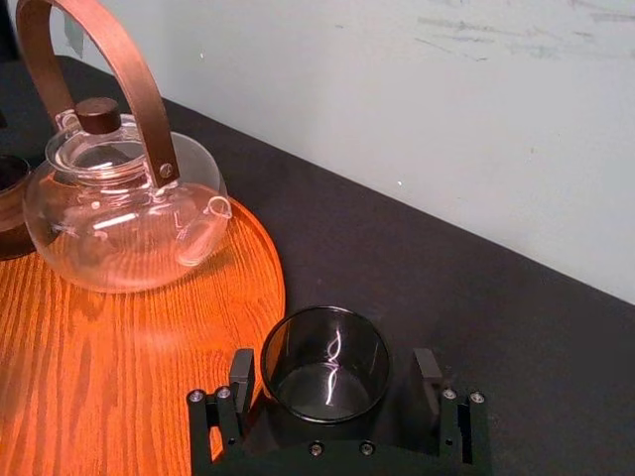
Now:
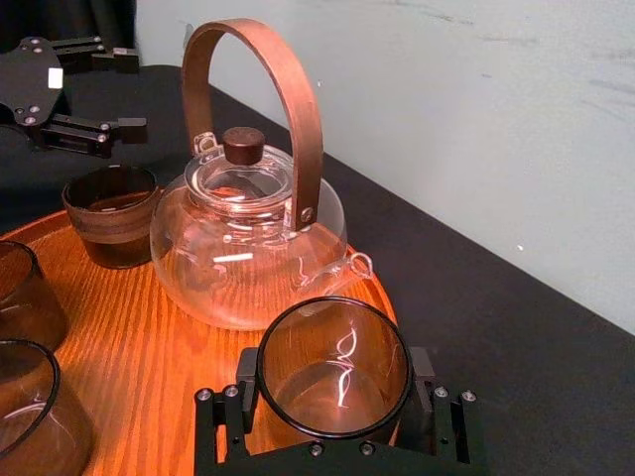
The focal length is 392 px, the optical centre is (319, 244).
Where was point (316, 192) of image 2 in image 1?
[168, 147]
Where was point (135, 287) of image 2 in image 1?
[25, 273]
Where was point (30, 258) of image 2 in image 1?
out of view
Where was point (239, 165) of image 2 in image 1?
[101, 134]
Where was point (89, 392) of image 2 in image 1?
out of view
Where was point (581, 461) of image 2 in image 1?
[442, 346]
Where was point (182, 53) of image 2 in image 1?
[62, 40]
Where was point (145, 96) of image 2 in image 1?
[25, 90]
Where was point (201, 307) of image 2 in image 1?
[93, 278]
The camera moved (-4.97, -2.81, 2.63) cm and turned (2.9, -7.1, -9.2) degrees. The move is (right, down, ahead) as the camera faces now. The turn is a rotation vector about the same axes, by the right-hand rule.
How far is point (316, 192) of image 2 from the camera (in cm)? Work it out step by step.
In image 1: (168, 147)
Lens distortion: small
With the camera's turn undone = (168, 147) rotated by (-2.9, 7.1, 9.2) degrees = (238, 153)
Disparity in x = 238 − 316 = -78 px
Pixels from centre = 238 − 319 = -81 px
Depth = (focal length × move right − pixels from centre × move ahead) ÷ disparity = (392 × (-4.97) − (-81) × 2.63) ÷ (-78) = (-1948.24 − (-213.03)) ÷ (-78) = -1735.21 ÷ (-78) = 22.2 cm
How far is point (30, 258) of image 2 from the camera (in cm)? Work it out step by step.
In image 1: out of view, so can't triangulate
Depth by eye ≈ 24.0 cm
